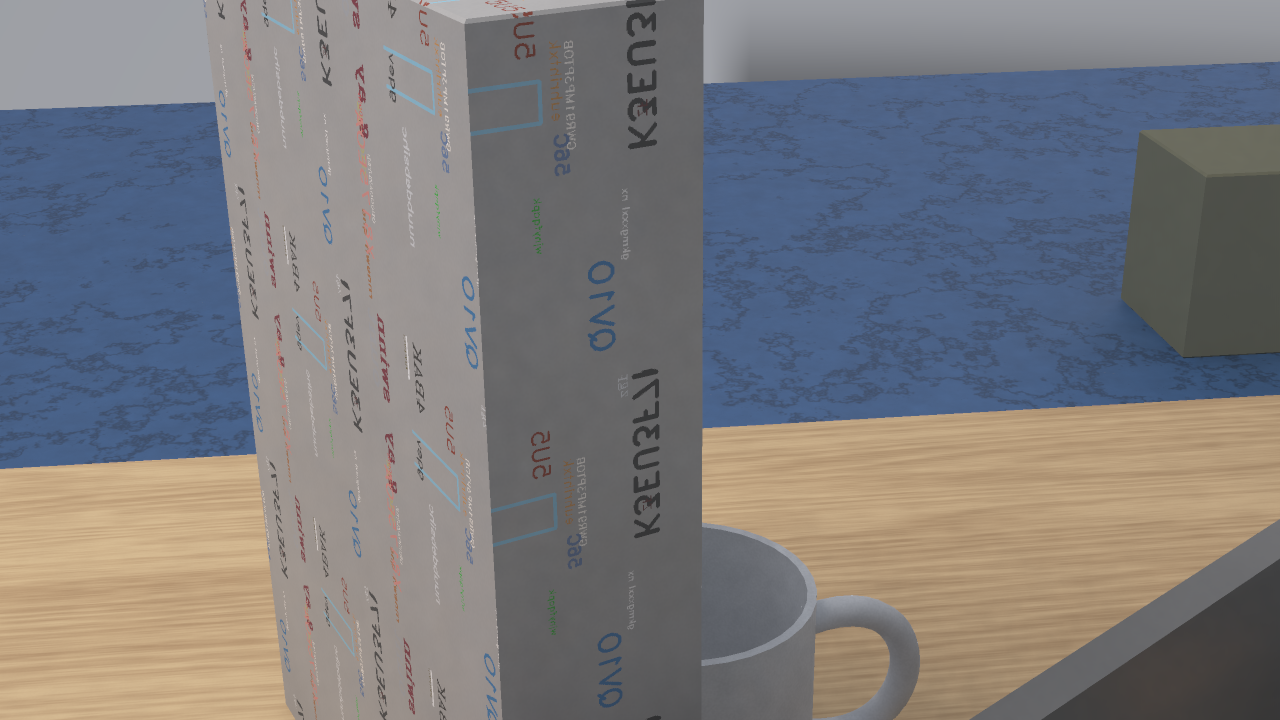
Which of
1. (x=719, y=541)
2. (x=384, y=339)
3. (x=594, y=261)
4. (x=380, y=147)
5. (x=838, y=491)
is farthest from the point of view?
(x=838, y=491)

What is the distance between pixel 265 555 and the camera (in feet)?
2.269

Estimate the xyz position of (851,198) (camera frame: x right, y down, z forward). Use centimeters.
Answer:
(48.3, -36.9, 372.2)

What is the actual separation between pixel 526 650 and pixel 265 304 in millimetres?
173

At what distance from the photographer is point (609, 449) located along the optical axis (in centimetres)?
36.9

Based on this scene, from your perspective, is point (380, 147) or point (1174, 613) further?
point (1174, 613)

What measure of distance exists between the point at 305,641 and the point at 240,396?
2.288 m

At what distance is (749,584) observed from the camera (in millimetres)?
548

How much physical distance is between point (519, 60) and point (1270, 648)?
276mm

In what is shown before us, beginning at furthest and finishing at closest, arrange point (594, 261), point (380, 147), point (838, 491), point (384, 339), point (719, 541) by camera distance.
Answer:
1. point (838, 491)
2. point (719, 541)
3. point (384, 339)
4. point (380, 147)
5. point (594, 261)

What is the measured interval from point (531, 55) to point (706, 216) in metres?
3.304

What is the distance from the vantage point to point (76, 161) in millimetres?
4074

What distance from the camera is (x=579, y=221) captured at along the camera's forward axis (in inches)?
13.56

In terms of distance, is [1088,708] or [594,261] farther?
[1088,708]

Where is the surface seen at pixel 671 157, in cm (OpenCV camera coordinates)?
(0.7, -4.3, 35.0)

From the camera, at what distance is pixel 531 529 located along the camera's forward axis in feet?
1.201

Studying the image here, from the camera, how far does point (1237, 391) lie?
273.1 cm

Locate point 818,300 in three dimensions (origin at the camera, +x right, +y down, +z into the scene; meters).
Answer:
(0.344, -0.115, 3.138)

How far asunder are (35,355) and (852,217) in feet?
5.641

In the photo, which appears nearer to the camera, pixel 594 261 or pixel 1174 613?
pixel 594 261

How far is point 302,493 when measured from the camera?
50.6 cm

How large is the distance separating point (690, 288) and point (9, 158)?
409.9 centimetres

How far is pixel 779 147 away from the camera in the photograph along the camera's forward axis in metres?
4.114
